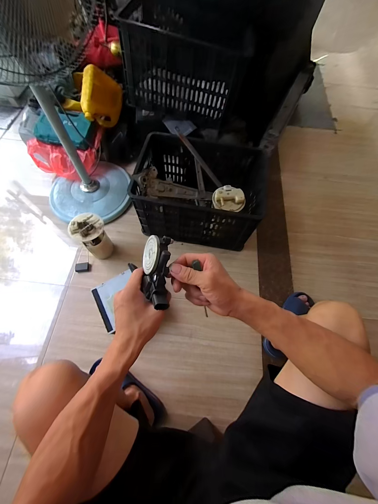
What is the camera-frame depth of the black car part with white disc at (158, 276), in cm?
32.8
